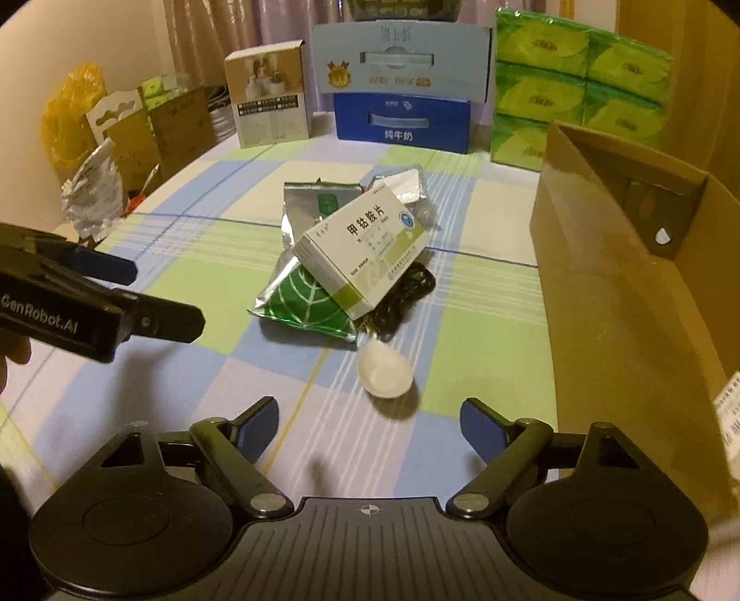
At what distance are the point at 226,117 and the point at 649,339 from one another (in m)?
1.639

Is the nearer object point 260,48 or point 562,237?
point 562,237

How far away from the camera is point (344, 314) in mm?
254

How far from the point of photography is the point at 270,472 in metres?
0.186

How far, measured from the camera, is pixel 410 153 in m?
0.488

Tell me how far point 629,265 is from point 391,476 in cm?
16.6

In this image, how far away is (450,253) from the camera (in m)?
0.321

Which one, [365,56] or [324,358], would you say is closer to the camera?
[324,358]

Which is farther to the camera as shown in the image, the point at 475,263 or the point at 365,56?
the point at 365,56

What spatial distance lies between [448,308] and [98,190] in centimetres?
119.3

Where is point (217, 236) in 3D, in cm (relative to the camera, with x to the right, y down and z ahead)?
(-17.4, -9.5, 36.3)

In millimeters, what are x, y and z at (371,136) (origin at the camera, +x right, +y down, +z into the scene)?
(4, -302, 517)

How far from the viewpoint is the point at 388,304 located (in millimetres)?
261

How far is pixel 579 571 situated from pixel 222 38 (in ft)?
6.392

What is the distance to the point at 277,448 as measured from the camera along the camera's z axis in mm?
197

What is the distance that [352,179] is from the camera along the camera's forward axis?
43.3 centimetres

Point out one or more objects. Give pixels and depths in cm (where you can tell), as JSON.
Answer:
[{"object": "white spoon", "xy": [384, 372], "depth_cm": 21.4}, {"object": "white medicine box", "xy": [366, 252], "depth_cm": 25.3}, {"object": "open cardboard box", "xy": [615, 259], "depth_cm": 13.6}, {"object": "black cord", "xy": [405, 296]}]

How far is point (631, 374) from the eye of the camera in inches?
4.45
